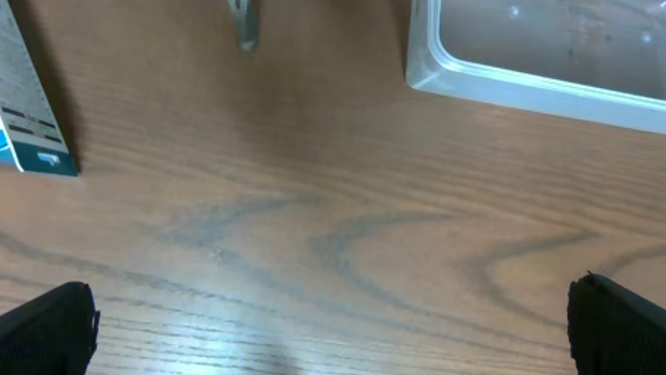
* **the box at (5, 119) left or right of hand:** left
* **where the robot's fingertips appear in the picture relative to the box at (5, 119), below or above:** below
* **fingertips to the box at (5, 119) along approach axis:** 16.7 cm
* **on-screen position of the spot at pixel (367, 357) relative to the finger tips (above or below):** below
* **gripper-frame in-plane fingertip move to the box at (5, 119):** 18.2 cm to the left / 3.8 cm down
